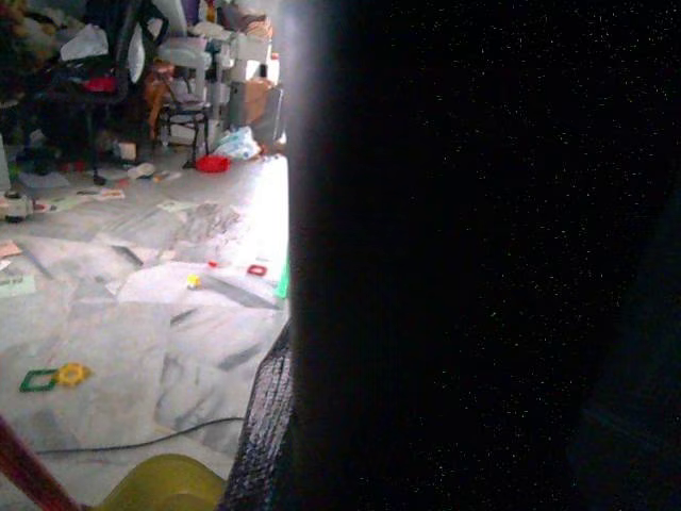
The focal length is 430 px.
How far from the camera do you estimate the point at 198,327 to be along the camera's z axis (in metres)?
1.318

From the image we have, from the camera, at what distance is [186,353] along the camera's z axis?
1.206 meters

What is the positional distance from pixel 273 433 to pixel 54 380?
4.066ft

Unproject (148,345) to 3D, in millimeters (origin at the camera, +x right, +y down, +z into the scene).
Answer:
(-539, 264, 1215)

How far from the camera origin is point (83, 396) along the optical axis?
3.366ft

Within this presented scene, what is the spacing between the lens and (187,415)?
102.2 centimetres

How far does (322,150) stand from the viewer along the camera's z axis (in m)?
0.053

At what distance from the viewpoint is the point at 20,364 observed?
1.085 meters

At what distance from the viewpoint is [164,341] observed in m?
1.238

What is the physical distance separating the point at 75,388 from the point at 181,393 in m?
0.248

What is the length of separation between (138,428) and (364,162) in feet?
3.617

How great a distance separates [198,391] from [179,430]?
0.124 m

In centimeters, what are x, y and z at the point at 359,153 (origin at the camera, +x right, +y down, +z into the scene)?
(0.2, -1.2, 5.3)

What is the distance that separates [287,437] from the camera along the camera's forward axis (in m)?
0.062

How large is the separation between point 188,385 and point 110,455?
0.235 metres

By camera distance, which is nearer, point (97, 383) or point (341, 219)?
point (341, 219)

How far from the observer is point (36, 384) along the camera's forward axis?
103.8 centimetres

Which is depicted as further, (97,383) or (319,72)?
(97,383)

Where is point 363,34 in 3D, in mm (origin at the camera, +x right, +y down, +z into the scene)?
(3, -25, 50)

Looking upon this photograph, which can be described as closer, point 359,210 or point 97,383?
point 359,210
